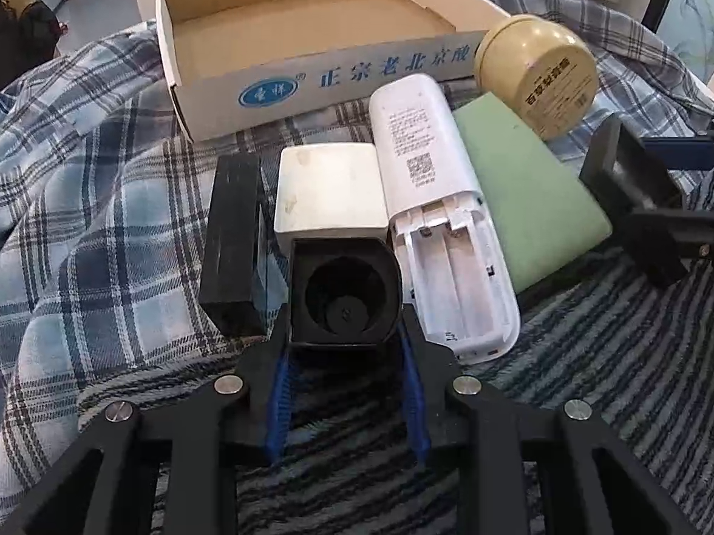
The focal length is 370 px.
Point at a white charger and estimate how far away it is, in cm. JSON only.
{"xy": [329, 188], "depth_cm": 15.6}
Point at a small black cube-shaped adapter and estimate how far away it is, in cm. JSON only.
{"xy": [345, 292], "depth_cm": 11.0}
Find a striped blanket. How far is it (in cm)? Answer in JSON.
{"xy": [621, 415], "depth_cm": 8.5}
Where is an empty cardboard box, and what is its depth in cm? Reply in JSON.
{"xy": [311, 15], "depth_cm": 28.6}
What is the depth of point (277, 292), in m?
0.147
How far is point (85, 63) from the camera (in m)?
0.226
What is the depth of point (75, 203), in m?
0.163
